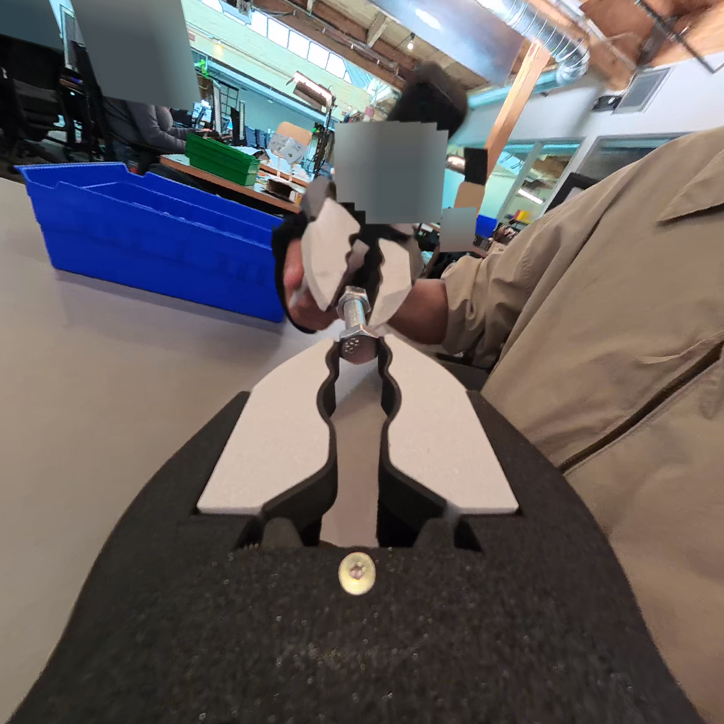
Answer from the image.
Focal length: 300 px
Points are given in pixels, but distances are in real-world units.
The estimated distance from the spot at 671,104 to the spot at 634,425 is 4607 millimeters.
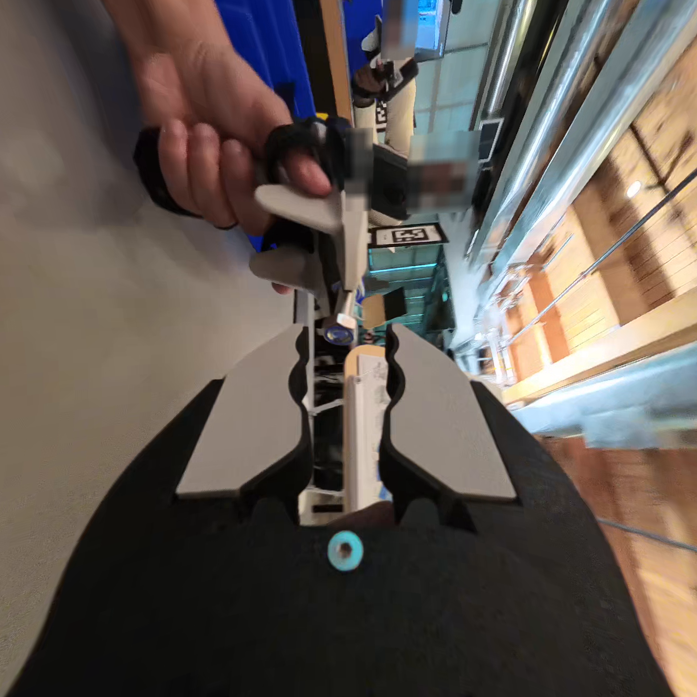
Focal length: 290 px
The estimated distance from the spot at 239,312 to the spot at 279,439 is 330 millimeters.
